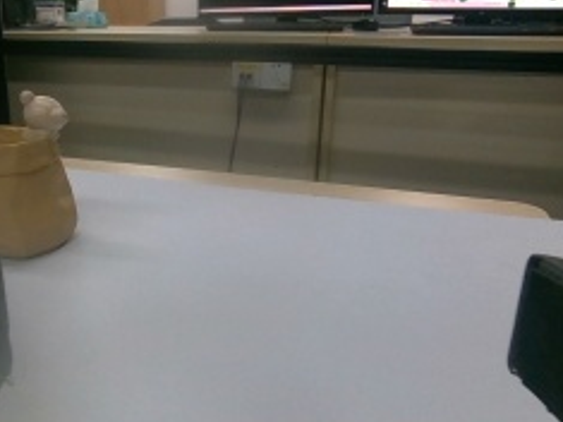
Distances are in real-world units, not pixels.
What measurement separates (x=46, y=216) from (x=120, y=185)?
0.472 ft

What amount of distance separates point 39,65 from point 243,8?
0.718m

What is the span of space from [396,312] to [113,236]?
0.676ft

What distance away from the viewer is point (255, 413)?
0.710 feet

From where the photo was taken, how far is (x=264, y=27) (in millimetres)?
1656

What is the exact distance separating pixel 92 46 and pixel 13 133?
132.7cm

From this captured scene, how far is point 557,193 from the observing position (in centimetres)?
150.1

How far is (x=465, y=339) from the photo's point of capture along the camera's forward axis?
278 millimetres

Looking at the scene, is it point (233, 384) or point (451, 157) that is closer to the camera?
point (233, 384)

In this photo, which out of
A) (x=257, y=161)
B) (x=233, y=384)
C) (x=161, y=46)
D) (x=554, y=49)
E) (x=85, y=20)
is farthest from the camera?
(x=85, y=20)

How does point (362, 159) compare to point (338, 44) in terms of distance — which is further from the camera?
point (362, 159)

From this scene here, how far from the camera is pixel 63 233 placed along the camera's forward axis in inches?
13.64

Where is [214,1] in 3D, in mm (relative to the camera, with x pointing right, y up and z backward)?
(-240, 734, -1843)

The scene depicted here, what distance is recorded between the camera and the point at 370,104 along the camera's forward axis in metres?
1.519

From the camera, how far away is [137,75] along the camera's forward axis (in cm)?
156.8

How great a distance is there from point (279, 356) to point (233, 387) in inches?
1.26

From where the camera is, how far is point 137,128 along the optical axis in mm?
1632

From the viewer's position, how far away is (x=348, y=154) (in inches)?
62.35

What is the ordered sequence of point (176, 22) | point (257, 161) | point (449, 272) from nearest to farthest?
point (449, 272) < point (257, 161) < point (176, 22)

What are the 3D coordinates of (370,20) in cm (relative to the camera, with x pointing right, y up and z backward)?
(27.5, 60.6, -174.3)

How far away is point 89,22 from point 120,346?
184.0 centimetres

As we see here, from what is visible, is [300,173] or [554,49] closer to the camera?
[554,49]

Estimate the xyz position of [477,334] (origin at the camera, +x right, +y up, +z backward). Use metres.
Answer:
(0.100, -0.064, -0.281)
